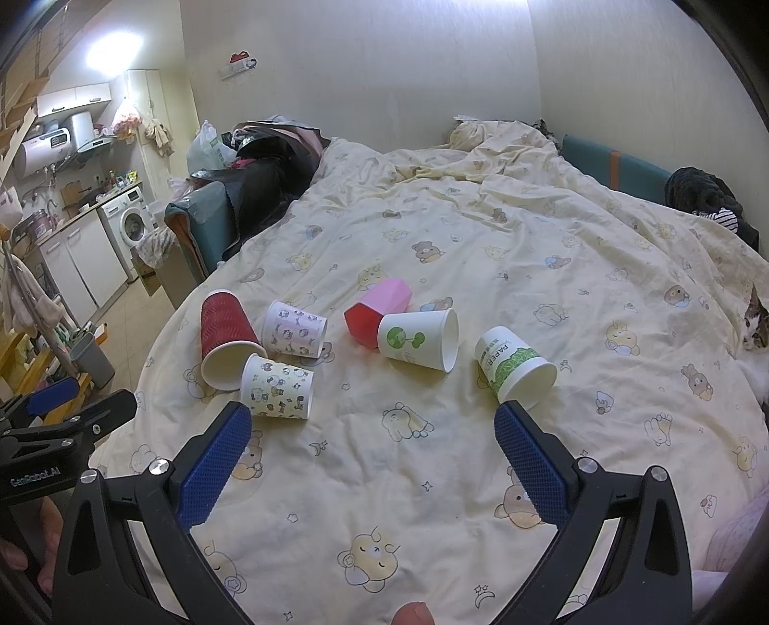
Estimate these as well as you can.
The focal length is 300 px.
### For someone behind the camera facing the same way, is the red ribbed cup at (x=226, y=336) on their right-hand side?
no

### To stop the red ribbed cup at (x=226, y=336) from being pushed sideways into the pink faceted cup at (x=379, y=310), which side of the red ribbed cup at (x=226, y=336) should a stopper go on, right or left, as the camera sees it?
right

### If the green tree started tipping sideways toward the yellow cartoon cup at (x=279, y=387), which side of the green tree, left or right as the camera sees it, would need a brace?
left

